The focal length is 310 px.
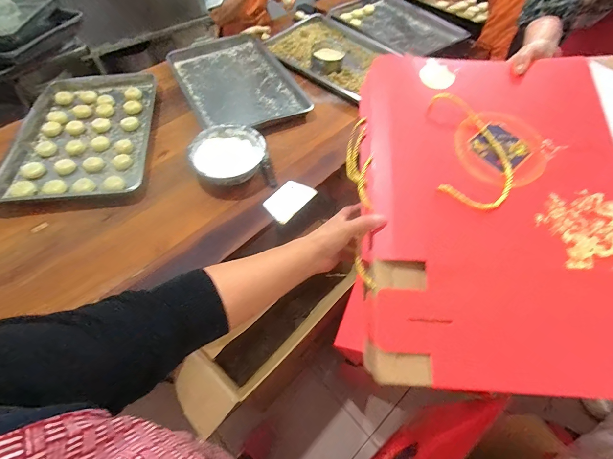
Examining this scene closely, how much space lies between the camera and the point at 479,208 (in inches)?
15.80

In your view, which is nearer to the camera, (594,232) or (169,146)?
(594,232)

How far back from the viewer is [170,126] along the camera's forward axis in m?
1.103

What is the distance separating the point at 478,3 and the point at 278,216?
1673 mm

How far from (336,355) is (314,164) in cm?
75.7

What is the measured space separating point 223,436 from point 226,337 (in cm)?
44.7

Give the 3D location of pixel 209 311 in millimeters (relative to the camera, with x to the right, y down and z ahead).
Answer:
(-114, 96, 360)

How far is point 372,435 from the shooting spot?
3.675 ft

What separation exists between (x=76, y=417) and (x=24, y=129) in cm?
128.2

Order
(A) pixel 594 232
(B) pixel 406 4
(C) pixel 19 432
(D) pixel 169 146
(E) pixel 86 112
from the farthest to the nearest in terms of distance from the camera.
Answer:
(B) pixel 406 4 > (E) pixel 86 112 > (D) pixel 169 146 > (A) pixel 594 232 > (C) pixel 19 432

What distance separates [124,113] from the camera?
1173 millimetres

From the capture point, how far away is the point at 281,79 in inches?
48.49

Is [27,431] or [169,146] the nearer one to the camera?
[27,431]

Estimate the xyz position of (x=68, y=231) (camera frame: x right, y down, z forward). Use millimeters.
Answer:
(-656, 6, 855)

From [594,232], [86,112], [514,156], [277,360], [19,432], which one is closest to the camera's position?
[19,432]

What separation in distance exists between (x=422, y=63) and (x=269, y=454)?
4.138 ft

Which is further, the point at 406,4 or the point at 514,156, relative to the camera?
the point at 406,4

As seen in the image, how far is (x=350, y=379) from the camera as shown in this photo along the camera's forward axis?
1.201 m

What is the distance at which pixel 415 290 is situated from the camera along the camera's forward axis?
14.71 inches

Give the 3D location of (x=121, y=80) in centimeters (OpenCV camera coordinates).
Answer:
(-73.7, -59.6, 122.9)

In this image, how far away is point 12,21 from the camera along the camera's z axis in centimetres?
160.8

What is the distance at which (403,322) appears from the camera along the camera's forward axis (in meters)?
0.365
